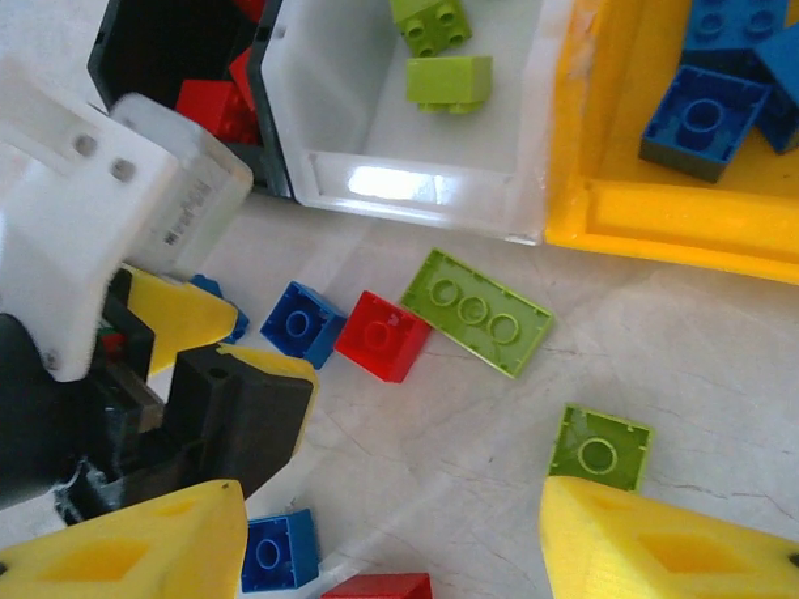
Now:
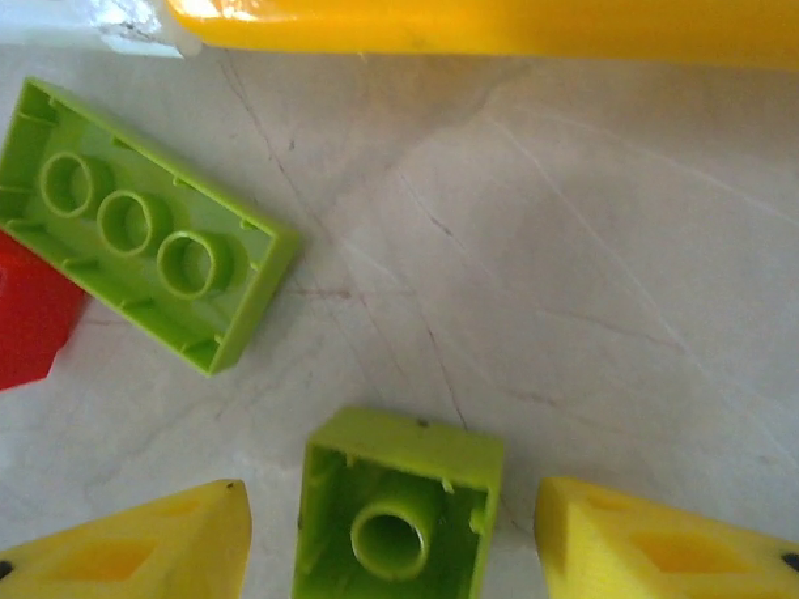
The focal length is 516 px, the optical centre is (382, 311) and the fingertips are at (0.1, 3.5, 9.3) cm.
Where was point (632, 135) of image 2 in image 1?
[720, 297]
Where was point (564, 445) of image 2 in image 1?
[682, 436]
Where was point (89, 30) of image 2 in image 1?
[504, 233]
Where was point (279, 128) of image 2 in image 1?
[548, 275]
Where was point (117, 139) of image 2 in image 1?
[476, 273]
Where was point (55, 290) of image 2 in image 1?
[422, 337]
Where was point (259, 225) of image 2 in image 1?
[545, 313]
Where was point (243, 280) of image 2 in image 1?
[526, 338]
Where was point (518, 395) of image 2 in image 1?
[659, 409]
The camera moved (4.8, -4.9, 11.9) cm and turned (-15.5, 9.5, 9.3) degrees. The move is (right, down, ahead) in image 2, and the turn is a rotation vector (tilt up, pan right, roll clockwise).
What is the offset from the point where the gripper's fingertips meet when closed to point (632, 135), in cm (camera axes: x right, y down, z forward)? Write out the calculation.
In image 1: (720, 297)
Lens distortion: small, but there's too little parallax to triangulate reliably
Depth ≈ 8.6 cm
Right of the camera = (x − centre x) × depth ÷ focal length = (632 − 382) × 8.6 ÷ 516 = 4.2 cm
Down from the camera = (y − centre y) × depth ÷ focal length = (135 − 311) × 8.6 ÷ 516 = -2.9 cm
From the fingertips = (right, down, depth) − fingertips = (4.2, -2.9, 8.6) − (0.1, 3.5, 9.3) = (4.1, -6.4, -0.7) cm
Would the fingertips close on that exact spot? no
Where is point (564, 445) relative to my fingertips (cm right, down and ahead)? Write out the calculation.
In image 1: (682, 436)
Lens distortion: small
Corrected for the turn = (682, 436) rotated by (15.5, -9.5, -9.3) degrees = (577, 252)
Shift in y = 252 − 445 = -193 px
Pixels from centre = 252 − 311 = -59 px
Depth = (focal length × move down − pixels from centre × move ahead) ÷ shift = (516 × (-4.9) − (-59) × 11.9) ÷ (-193) = (-2528.4 − (-702.1)) ÷ (-193) = -1826.3 ÷ (-193) = 9.5 cm
Right of the camera = (x − centre x) × depth ÷ focal length = (564 − 382) × 9.5 ÷ 516 = 3.4 cm
Down from the camera = (y − centre y) × depth ÷ focal length = (445 − 311) × 9.5 ÷ 516 = 2.5 cm
From the fingertips = (right, down, depth) − fingertips = (3.4, 2.5, 9.5) − (0.1, 3.5, 9.3) = (3.3, -1.0, 0.2) cm
Would the fingertips close on that exact spot? maybe
